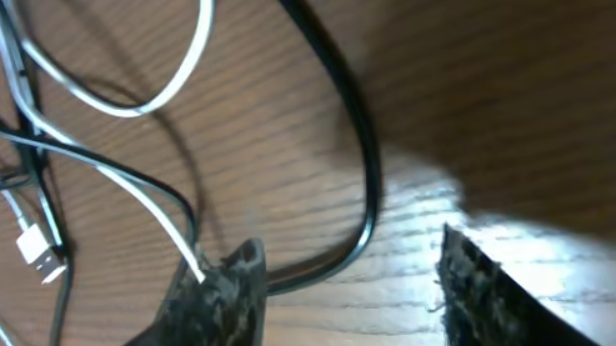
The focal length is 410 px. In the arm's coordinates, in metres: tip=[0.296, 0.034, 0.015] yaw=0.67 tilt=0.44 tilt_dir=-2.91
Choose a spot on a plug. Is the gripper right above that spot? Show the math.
Plug: pixel (39, 252)
Spot straight below the gripper: (379, 230)
Error right in the picture ≈ -0.174 m
Error up in the picture ≈ -0.049 m
Picture right, in the arm's axes = (cos(yaw), sin(yaw)) = (cos(0.67), sin(0.67)) = (0.784, 0.621)
Picture up, in the arm's axes = (-sin(yaw), cos(yaw)) = (-0.621, 0.784)
Move = error right × picture right + error up × picture up = -0.174 × (0.784, 0.621) + (-0.049) × (-0.621, 0.784) = (-0.106, -0.146) m
New position = tip + move = (0.296, 0.034) + (-0.106, -0.146) = (0.190, -0.112) m
Distance to move = √((-0.106)² + (-0.146)²) = 0.180 m
Lined up (within 0.02 m)? 0.180 ≥ 0.02, so no
